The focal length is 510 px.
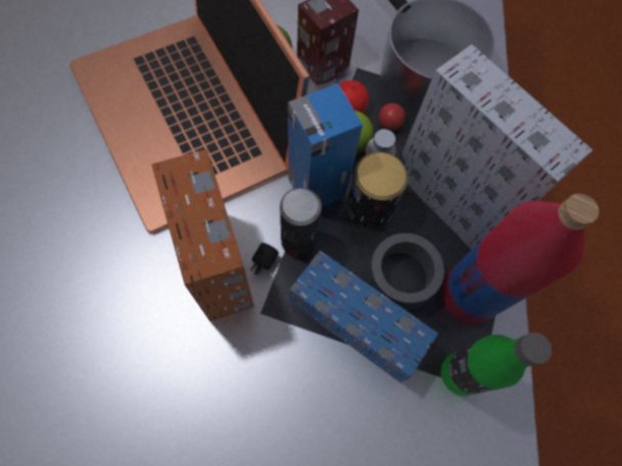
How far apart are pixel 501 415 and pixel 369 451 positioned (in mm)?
188

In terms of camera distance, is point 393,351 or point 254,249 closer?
point 393,351

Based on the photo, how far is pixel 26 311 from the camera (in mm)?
723

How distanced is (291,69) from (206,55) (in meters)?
0.306

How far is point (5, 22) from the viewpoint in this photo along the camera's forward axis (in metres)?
0.903

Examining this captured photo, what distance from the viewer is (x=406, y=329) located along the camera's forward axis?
26.20 inches

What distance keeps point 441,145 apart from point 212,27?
0.439 meters

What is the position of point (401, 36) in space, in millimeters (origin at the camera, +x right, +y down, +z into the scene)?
(160, -347, 901)

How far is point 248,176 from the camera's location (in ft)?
2.627

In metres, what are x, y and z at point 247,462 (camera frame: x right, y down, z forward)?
(-0.082, 0.296, 0.664)

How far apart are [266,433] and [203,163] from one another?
359 millimetres

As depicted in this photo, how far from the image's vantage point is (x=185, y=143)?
0.816 meters

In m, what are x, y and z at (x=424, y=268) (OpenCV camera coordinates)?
(0.170, 0.053, 0.767)

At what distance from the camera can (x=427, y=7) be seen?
860mm

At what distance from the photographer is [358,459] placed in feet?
2.198

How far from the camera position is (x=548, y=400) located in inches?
61.04

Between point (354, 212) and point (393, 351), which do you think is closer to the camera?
point (393, 351)

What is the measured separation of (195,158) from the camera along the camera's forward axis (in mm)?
604

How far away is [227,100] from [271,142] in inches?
4.36

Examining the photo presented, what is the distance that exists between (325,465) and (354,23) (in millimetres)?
645
